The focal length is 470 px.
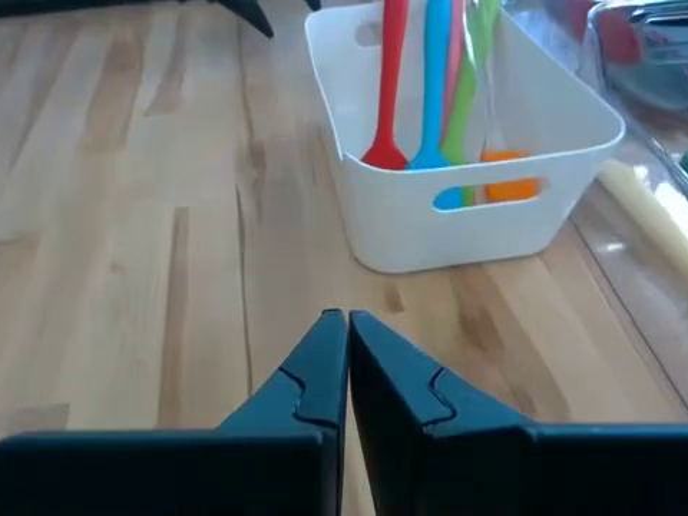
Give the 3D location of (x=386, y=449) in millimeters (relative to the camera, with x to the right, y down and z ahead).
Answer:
(7, 31, 76)

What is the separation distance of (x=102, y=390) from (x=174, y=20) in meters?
0.471

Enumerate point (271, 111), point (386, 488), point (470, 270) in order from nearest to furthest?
point (386, 488)
point (470, 270)
point (271, 111)

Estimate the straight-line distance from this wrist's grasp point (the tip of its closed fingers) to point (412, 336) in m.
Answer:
0.142

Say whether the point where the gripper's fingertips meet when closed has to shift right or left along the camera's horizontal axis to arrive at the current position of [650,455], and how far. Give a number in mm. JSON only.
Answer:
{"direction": "right", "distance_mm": 20}

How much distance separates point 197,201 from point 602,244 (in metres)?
0.260

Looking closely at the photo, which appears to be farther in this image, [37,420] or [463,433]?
[37,420]

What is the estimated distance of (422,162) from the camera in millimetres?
287

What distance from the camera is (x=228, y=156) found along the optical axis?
0.352 metres

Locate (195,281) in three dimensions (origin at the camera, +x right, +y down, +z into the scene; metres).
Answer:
(-0.088, 0.014, 0.271)

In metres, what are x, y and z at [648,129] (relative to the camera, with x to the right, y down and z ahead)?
(0.228, -0.096, 0.363)

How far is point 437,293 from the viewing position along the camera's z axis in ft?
0.871

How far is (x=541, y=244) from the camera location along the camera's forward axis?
274 mm

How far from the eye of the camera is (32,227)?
300mm

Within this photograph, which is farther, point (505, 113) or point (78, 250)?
point (505, 113)

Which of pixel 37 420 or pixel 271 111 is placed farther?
pixel 271 111

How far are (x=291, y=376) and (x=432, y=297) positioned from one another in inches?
7.85

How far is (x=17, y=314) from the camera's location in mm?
253

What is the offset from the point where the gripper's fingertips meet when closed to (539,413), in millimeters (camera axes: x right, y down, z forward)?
(86, 54, 110)

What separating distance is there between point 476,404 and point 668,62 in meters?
0.350

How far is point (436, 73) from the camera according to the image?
1.020 ft

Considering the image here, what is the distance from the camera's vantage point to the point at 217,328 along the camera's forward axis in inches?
9.78

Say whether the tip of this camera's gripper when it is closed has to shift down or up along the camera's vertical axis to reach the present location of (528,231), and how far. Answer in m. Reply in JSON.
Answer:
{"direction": "up", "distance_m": 0.032}

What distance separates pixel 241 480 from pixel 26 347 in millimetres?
264

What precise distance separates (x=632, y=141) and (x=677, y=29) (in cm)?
8.3

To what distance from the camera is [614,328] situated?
25.0 centimetres

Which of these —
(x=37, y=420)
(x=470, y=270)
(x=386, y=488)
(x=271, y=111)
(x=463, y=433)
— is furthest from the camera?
(x=271, y=111)
